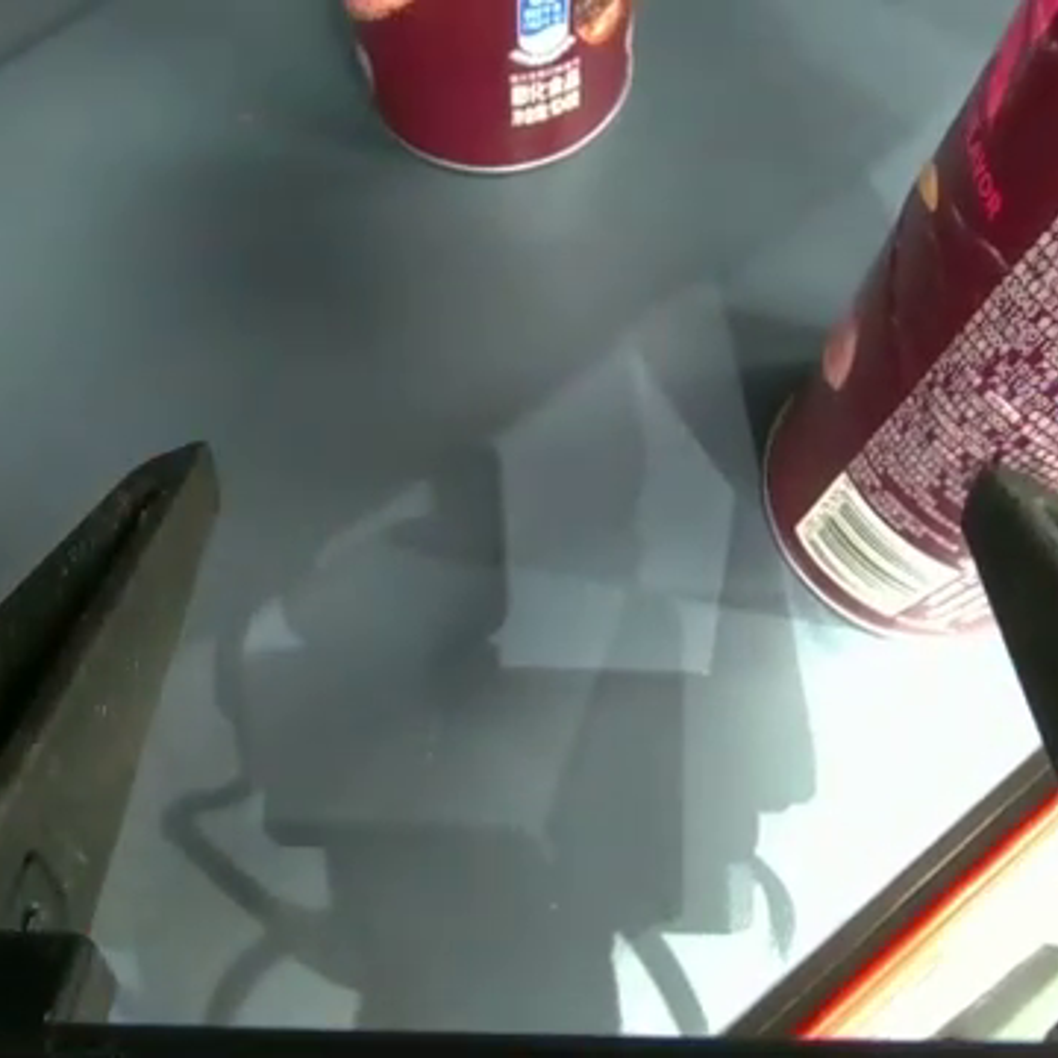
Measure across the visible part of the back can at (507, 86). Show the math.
True size ≈ 6.1 cm
Edges: (371, 86), (627, 86)
Apparent size = 627 - 371 = 256 px
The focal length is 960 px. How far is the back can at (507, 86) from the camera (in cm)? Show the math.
Depth = focal length × true size / apparent size = 960 × 6.1 / 256 = 22.9 cm
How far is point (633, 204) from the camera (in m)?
0.231
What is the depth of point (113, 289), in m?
0.232
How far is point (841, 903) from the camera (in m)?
0.186
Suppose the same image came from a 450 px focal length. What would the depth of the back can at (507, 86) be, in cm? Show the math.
Depth = focal length × true size / apparent size = 450 × 6.1 / 256 = 10.7 cm
